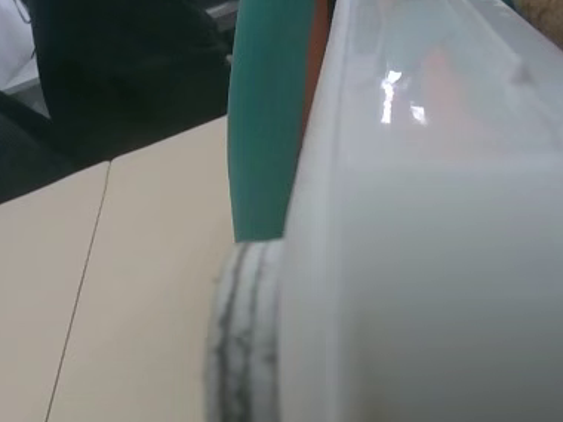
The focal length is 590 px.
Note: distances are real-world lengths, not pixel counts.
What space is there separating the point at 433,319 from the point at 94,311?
45.6 centimetres

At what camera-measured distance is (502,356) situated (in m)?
0.050

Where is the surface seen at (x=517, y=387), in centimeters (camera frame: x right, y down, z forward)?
(2.1, 1.6, 4.9)

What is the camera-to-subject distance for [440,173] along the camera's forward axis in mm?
63

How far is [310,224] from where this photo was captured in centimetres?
6.1

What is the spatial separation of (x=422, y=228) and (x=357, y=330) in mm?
13

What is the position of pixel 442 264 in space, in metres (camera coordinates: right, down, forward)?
(0.015, 0.005, 0.055)

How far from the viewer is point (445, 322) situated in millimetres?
52

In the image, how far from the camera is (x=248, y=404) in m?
0.059

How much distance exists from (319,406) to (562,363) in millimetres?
22

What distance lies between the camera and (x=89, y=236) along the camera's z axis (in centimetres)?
58.2

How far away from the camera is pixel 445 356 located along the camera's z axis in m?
0.051

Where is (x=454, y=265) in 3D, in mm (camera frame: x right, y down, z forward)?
(17, 5, 55)

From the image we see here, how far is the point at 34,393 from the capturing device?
0.417 metres

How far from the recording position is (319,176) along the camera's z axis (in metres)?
0.066

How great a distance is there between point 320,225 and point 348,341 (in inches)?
0.50
